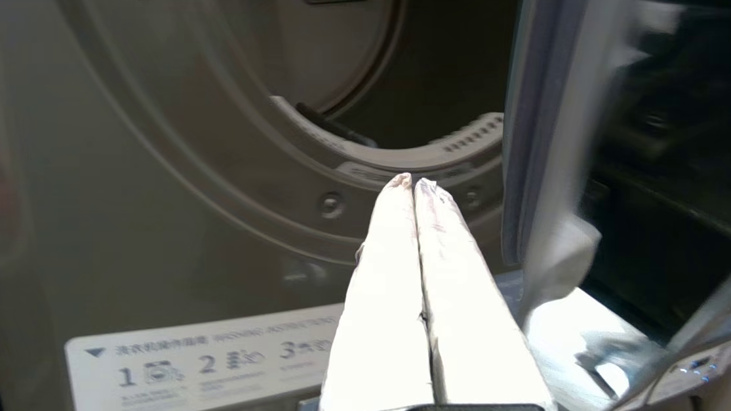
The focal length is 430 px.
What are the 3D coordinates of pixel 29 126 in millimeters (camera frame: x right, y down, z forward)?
(-192, -45, 249)

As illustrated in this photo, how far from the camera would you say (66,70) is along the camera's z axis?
0.250m

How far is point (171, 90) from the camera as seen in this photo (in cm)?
28.5

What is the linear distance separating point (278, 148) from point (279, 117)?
0.94 inches

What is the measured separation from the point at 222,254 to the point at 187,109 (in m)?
0.108

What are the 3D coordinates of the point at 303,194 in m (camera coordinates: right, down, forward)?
(-0.052, -0.009, 0.357)

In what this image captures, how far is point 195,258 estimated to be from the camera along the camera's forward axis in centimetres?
31.9

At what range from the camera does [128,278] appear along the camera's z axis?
0.991 feet

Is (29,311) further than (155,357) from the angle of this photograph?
No

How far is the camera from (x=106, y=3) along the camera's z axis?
0.255 metres

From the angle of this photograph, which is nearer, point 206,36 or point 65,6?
point 65,6

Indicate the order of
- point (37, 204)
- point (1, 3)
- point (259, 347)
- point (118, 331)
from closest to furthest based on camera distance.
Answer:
point (1, 3) → point (37, 204) → point (118, 331) → point (259, 347)

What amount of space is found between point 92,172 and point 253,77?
121 millimetres

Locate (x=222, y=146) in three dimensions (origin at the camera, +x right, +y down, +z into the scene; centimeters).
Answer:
(-10.3, -4.2, 31.3)

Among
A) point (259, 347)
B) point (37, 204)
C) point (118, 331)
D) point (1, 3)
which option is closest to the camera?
point (1, 3)

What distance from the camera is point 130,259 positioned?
298 mm

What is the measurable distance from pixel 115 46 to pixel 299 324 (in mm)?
252

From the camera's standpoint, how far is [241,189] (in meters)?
0.328

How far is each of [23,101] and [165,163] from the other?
0.262ft

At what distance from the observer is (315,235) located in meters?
0.368

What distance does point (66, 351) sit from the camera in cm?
30.1

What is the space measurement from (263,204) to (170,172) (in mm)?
72
